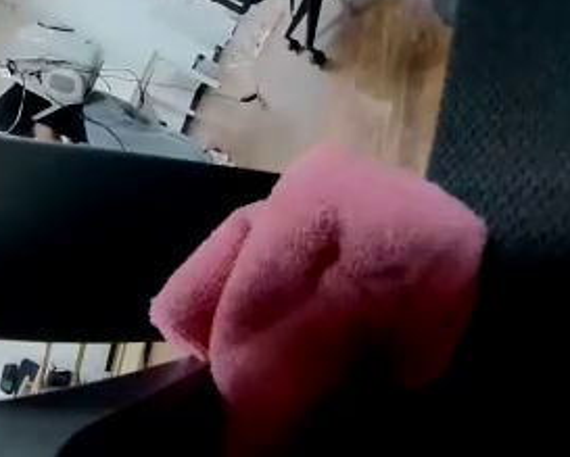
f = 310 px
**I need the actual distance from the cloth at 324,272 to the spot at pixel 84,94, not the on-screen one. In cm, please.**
roughly 154.4 centimetres

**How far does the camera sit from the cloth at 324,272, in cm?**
roughly 8.6 centimetres

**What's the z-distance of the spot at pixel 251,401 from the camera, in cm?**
roughly 8.0 centimetres

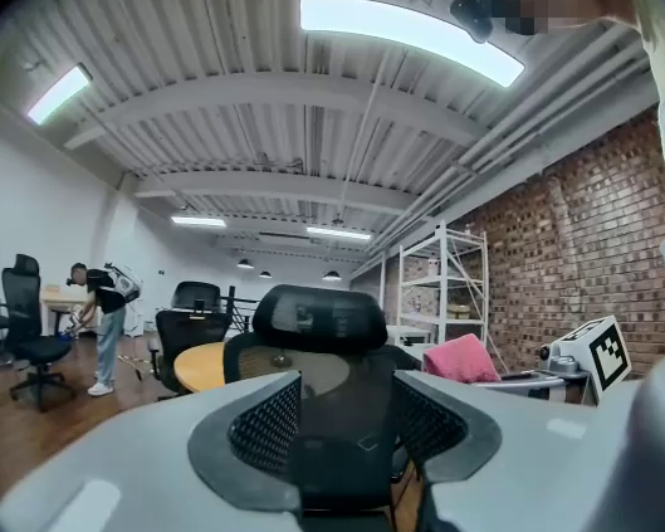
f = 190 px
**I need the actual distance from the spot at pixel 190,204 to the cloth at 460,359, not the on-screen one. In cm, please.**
roughly 452.0 centimetres

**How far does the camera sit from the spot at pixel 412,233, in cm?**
roughly 354.5 centimetres

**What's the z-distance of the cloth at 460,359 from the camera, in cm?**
roughly 16.8 centimetres

